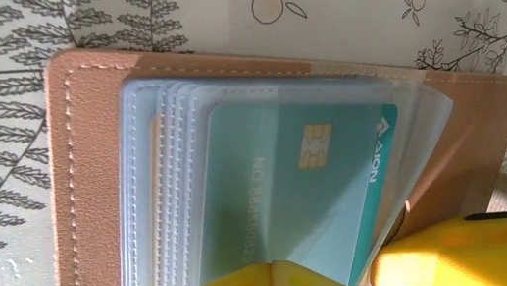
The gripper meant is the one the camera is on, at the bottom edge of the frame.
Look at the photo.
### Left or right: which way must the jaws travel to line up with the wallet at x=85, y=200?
left

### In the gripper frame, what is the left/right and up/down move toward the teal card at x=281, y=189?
right 0.1 in; up 0.8 in

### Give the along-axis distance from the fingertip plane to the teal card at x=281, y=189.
0.4 in

